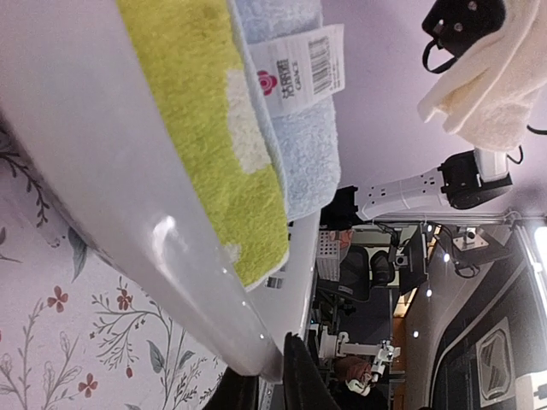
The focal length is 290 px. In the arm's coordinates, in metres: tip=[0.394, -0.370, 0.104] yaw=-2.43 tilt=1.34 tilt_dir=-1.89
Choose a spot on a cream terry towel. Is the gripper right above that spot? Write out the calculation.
Cream terry towel: pixel (487, 94)
Going straight down, the gripper lands at: (78, 305)
Gap right in the image: about 0.034 m
Gap up in the image: about 0.104 m
Image right, in the arm's axes = (cos(yaw), sin(yaw)) = (cos(-2.43), sin(-2.43)) = (-0.757, -0.653)
Image up, in the arm's axes = (-sin(yaw), cos(yaw)) = (0.653, -0.757)
Move = gap right * image right + gap up * image up = 0.034 * (-0.757, -0.653) + 0.104 * (0.653, -0.757) = (0.042, -0.101) m
Goal = tip + move = (0.394, -0.370) + (0.042, -0.101) = (0.436, -0.471) m
Distance to move = sqrt(0.042^2 + (-0.101)^2) = 0.109 m
Lined up (within 0.02 m)? 0.109 >= 0.02, so no
